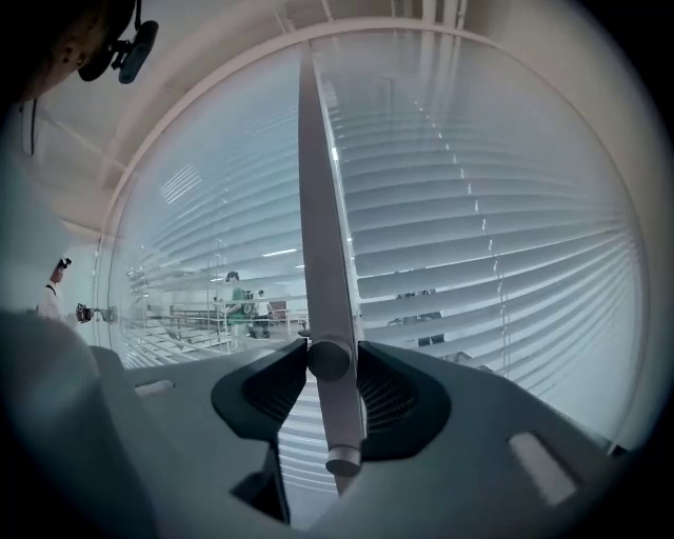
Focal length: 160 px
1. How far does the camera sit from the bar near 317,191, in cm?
~12.3 cm.
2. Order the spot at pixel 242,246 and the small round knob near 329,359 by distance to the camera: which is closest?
The small round knob near 329,359.
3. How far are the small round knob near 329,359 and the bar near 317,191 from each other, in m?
~0.126 m.
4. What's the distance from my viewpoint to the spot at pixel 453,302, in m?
~0.121 m.
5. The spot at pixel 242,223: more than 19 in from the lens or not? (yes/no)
No.
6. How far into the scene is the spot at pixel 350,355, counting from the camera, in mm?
~98 mm.
